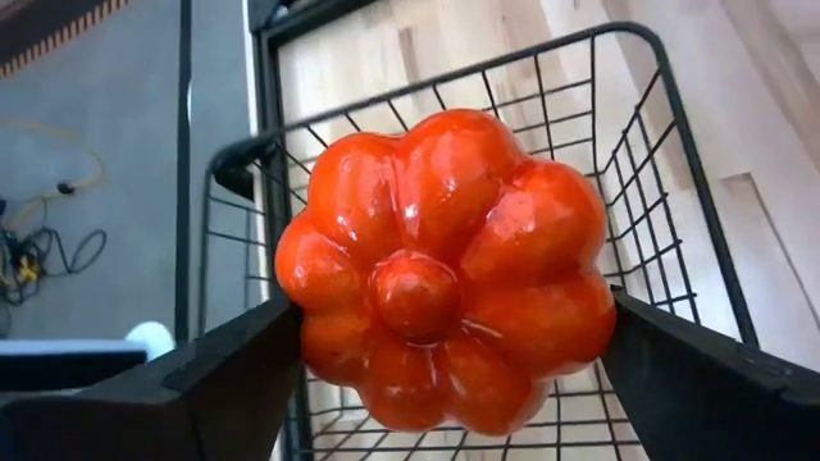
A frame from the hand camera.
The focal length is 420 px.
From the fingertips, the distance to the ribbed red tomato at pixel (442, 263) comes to 1 inch.
